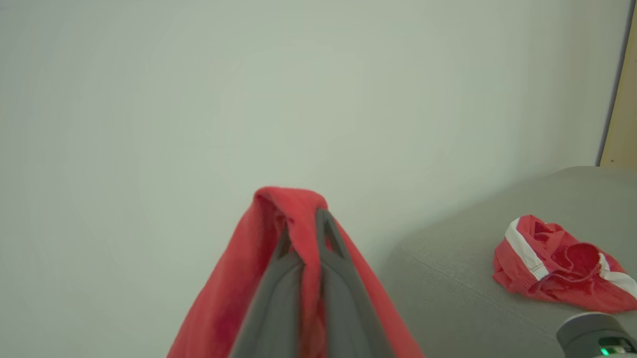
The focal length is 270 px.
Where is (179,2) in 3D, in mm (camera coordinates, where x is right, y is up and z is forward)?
(-212, 270, 406)

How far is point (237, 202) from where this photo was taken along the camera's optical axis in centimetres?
54.3

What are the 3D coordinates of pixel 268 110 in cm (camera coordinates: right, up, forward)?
(-9.6, 13.0, 52.4)

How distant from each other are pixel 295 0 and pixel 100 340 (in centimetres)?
71.9

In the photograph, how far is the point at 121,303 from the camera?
0.483 meters

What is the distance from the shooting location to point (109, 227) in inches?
17.55

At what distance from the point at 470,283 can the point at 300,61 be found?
52.4cm

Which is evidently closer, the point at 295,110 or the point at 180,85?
the point at 180,85

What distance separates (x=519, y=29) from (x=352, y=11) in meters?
0.634

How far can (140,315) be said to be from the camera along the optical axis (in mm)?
505

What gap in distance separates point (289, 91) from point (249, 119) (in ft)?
0.317

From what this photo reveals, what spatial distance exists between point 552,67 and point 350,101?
0.916 meters

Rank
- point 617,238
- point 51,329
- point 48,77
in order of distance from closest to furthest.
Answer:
point 48,77, point 51,329, point 617,238

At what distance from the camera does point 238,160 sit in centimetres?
52.3

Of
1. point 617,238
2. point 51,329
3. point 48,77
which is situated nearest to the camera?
point 48,77

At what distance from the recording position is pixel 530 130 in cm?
101.8

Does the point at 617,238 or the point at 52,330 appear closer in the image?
the point at 52,330

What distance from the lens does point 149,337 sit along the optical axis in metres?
0.521

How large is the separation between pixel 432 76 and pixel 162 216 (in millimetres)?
693

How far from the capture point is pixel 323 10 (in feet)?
1.699

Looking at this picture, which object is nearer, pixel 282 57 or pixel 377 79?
pixel 282 57

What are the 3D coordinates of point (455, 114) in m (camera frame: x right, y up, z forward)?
(0.392, 0.185, 0.784)

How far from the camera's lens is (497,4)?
74.7cm
